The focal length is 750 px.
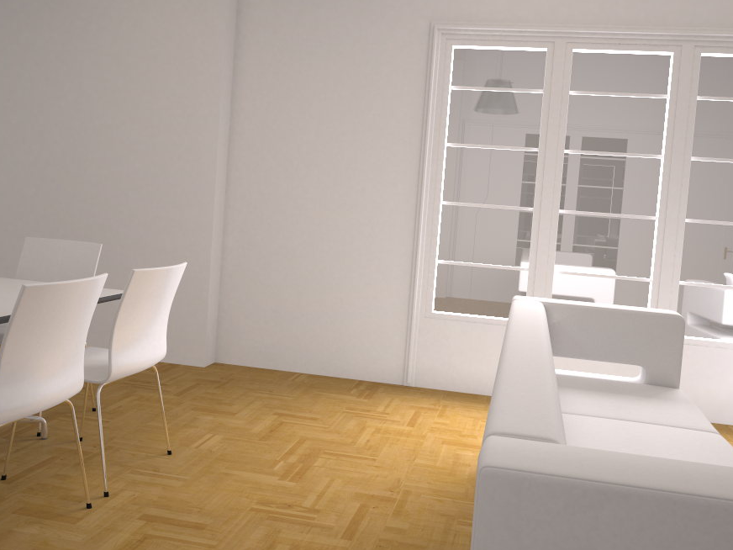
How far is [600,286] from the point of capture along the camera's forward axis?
4.98 meters

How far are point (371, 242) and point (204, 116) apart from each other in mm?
1476

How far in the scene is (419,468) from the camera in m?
3.65

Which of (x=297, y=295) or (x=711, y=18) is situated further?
(x=297, y=295)

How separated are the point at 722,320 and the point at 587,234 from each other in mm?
1019

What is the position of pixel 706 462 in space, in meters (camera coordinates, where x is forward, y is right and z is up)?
(2.36, 1.07, -0.59)

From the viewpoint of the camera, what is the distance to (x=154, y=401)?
4459 mm

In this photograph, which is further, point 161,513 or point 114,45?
point 114,45

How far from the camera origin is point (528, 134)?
16.4 feet

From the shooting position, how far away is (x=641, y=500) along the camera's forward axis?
3.87ft

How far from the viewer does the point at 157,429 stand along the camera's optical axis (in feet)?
13.0

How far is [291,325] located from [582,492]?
4316 millimetres

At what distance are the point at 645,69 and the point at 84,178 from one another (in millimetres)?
4010

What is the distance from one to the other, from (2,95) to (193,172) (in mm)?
1641

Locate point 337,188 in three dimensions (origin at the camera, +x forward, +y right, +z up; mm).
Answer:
(5266, -205, 612)

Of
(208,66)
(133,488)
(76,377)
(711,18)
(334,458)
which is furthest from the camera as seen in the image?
(208,66)

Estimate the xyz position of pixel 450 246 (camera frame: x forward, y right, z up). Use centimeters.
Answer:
(518, 58, 20)

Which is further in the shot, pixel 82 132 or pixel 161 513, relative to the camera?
pixel 82 132

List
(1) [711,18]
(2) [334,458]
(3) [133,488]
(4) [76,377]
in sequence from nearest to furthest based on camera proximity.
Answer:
(4) [76,377]
(3) [133,488]
(2) [334,458]
(1) [711,18]

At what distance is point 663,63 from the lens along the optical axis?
478 cm

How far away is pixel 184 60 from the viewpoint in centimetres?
525

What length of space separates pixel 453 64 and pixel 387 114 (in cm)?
57

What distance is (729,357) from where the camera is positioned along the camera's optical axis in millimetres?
4796
